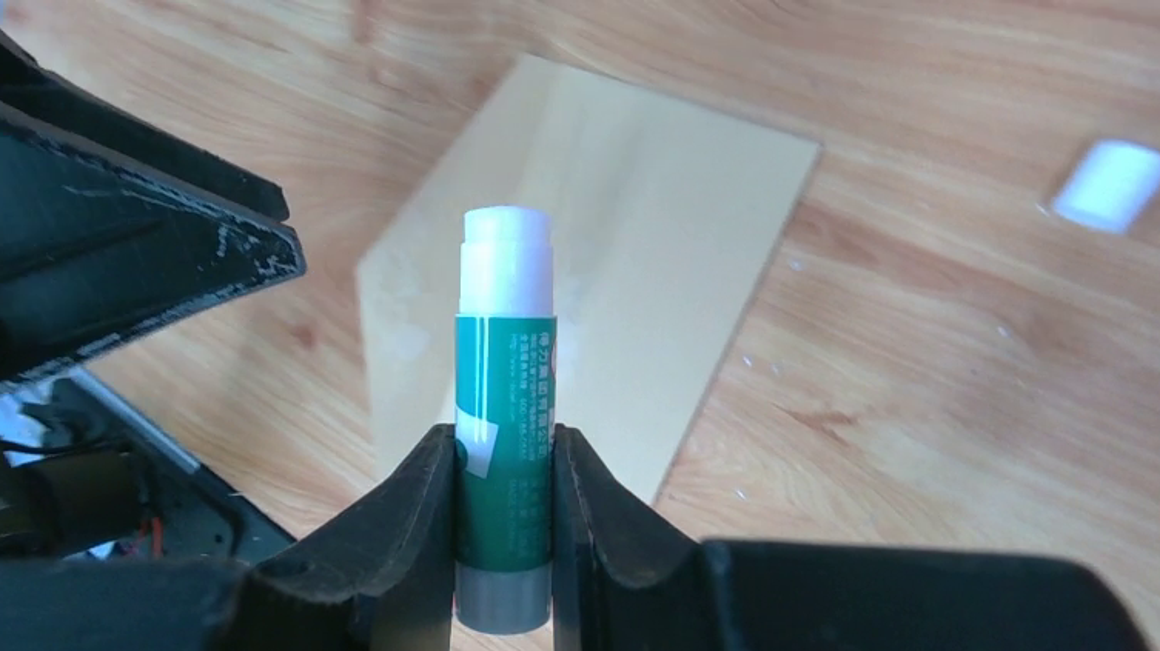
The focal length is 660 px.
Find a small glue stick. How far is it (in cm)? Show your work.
Pixel: (506, 323)
Edge pixels: (499, 633), (508, 207)
Apparent size = sqrt((508 - 499)**2 + (633 - 207)**2) = 426 px
Real size ~ 7.8 cm
Distance from the camera = focal length * real size / apparent size = 660 * 7.8 / 426 = 12.1 cm
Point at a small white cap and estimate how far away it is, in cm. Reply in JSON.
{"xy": [1114, 183], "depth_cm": 20.1}
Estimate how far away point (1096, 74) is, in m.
0.203
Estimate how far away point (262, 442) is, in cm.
39.3
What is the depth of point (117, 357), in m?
0.451
